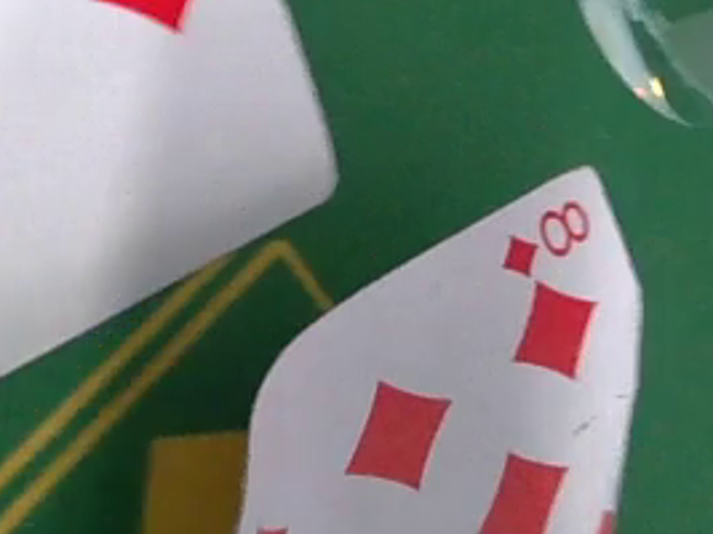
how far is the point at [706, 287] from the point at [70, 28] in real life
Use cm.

About 11 cm

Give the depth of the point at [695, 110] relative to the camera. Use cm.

About 17 cm

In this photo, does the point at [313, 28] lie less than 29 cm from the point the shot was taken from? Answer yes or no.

Yes

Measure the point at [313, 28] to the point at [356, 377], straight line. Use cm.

About 5 cm

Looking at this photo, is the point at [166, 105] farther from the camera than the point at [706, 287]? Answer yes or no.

No

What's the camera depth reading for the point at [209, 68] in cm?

About 12 cm

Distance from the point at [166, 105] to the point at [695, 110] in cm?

About 10 cm

